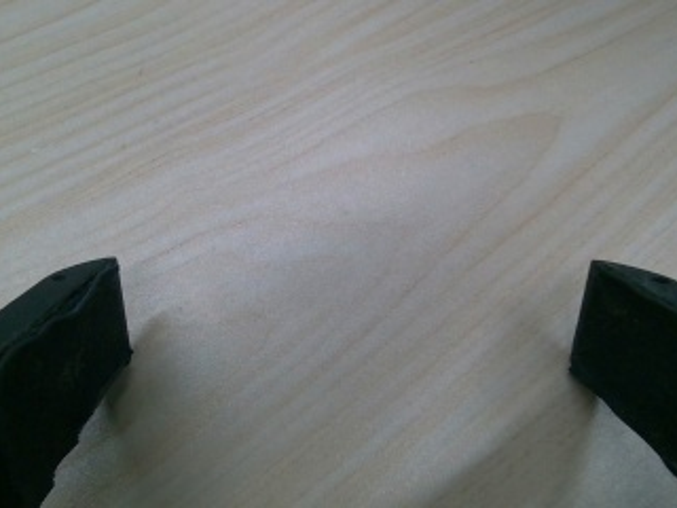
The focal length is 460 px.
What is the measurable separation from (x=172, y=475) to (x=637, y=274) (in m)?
0.093

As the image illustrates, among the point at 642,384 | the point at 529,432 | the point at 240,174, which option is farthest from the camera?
the point at 240,174

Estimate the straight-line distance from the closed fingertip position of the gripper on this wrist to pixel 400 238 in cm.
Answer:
1.7

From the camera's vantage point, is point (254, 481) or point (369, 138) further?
point (369, 138)

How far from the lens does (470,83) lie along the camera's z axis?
13.6 centimetres

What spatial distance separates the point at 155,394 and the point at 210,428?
0.014m

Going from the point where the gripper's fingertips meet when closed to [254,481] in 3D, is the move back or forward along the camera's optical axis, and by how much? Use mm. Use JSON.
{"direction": "back", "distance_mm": 24}

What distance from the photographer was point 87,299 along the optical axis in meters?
0.069

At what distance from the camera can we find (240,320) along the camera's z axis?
4.04 inches

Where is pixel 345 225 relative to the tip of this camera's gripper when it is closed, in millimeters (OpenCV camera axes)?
(-1, -15, 0)

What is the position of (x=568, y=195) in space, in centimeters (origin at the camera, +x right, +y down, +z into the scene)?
(5.9, -1.5, 12.2)

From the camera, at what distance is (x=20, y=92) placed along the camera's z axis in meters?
0.125

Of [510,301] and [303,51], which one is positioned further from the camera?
[303,51]

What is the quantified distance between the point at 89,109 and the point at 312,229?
73 millimetres

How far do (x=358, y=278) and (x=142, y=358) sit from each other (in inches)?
2.03

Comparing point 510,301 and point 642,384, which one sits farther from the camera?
point 510,301

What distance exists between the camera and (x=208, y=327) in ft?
0.333

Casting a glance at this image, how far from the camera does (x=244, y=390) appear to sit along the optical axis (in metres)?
0.097

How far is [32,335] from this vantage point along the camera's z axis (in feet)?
0.191

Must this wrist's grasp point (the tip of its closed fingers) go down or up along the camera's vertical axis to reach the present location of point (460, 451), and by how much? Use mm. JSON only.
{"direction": "down", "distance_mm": 33}

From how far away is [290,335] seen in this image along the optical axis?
10.2 cm

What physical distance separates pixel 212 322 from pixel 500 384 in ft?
0.212

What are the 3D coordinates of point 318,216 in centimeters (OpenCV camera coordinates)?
(-0.5, -0.9, 11.5)

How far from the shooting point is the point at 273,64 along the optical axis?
13.5cm

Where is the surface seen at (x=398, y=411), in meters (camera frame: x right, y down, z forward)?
(0.013, 0.033, 0.097)

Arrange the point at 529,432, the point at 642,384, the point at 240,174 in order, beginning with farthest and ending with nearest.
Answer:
1. the point at 240,174
2. the point at 529,432
3. the point at 642,384

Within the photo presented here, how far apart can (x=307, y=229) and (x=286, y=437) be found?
1.88 inches
